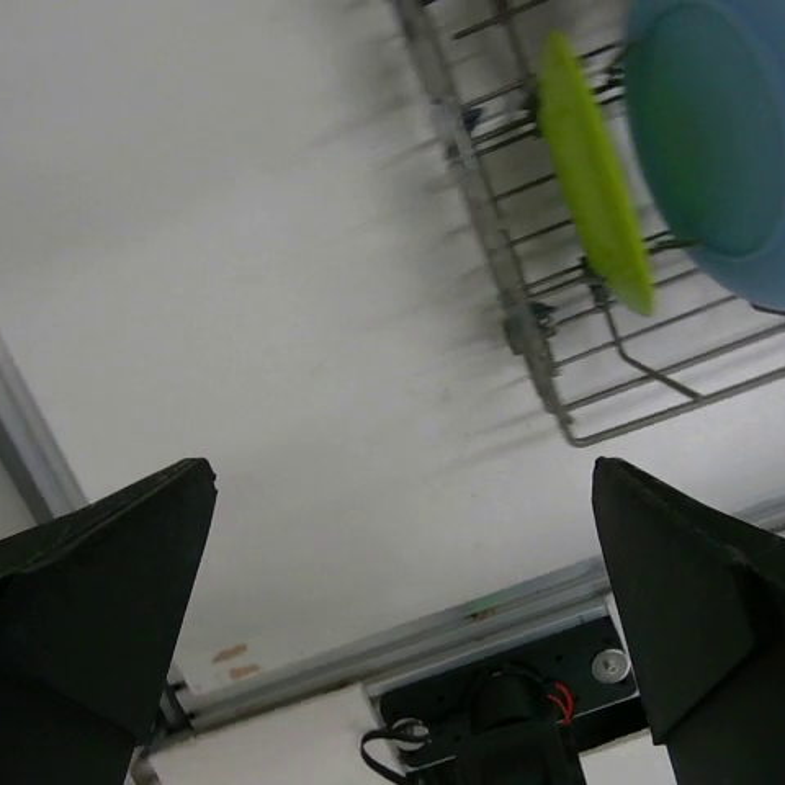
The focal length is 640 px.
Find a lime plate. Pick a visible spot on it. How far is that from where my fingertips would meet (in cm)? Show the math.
Where the fingertips would meet: pixel (398, 471), depth ≈ 14.9 cm
Lime plate: pixel (599, 180), depth ≈ 27.9 cm
Ahead = object depth - fingertip depth = 27.9 - 14.9 = 13.0 cm
Right of the fingertips ≈ 8.3 cm
Down from the fingertips ≈ -11.3 cm
Distance = √(ahead² + right² + down²) = √(13.0² + 8.3² + (-11.3)²) = 19.1 cm
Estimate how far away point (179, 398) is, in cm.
46.3
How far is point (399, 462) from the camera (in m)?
0.47
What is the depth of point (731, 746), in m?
0.09
